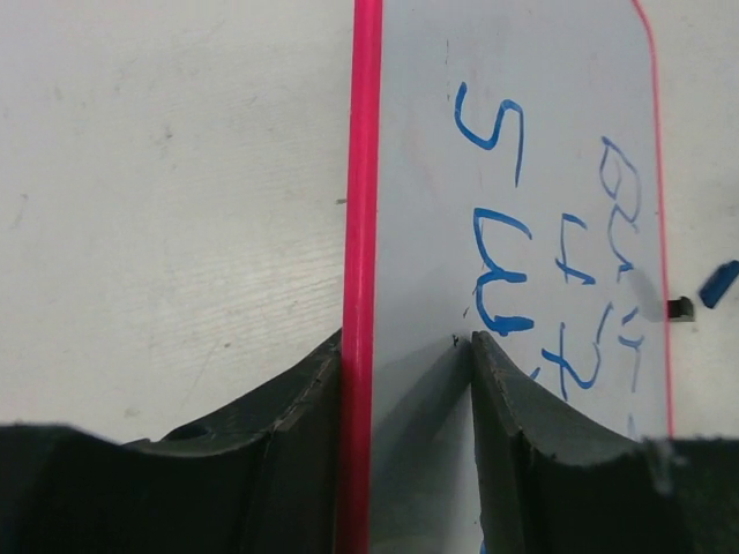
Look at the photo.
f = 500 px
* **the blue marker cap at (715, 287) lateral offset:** 216 millimetres to the right
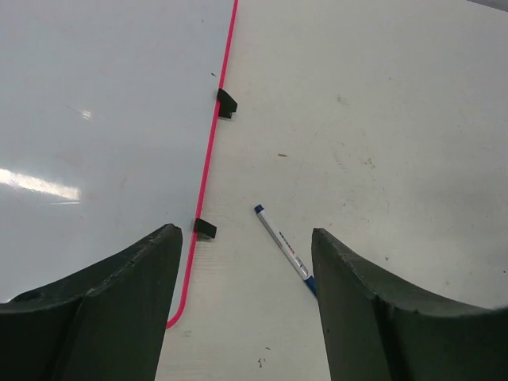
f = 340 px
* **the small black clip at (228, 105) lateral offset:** 30 millimetres to the left
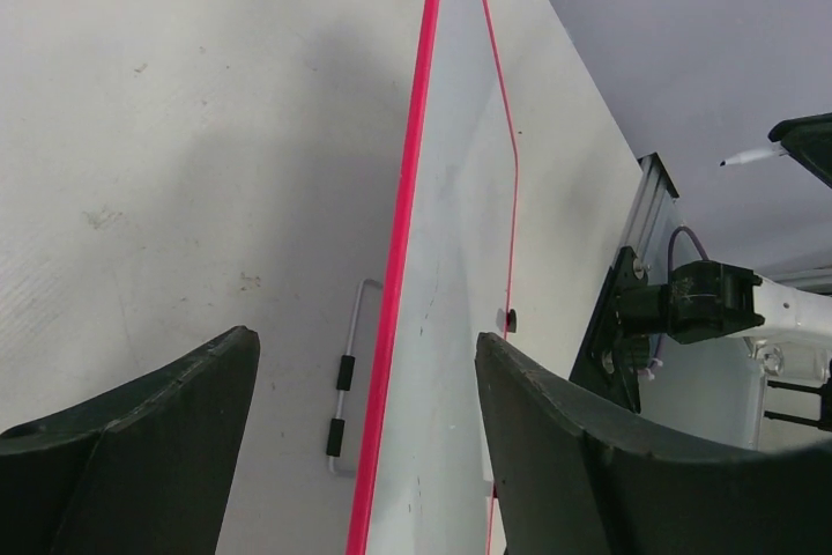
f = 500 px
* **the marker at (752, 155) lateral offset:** 281 millimetres to the right
